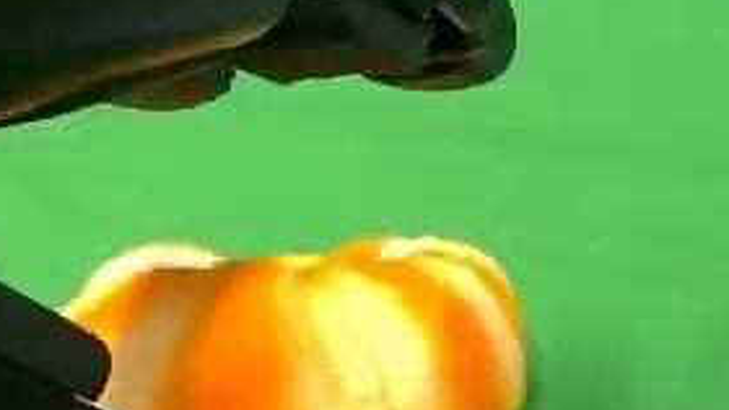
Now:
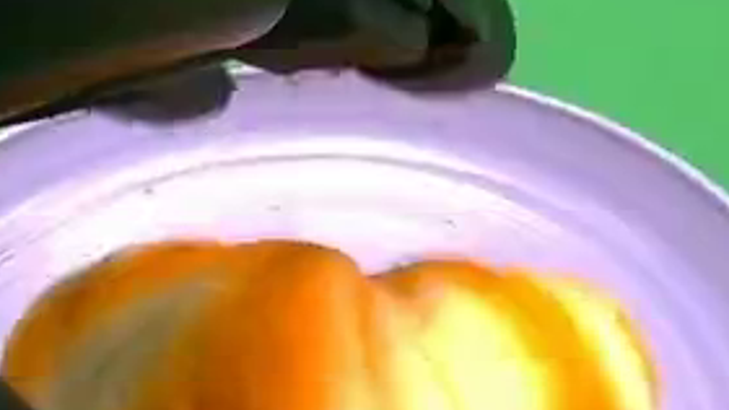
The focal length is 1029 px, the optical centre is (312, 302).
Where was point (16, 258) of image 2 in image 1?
out of view
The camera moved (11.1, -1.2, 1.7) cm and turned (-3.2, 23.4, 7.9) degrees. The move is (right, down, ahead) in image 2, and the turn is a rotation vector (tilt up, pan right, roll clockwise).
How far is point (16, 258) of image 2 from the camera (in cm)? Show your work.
Same point in image 1: out of view, so can't triangulate
Depth ≈ 23.4 cm
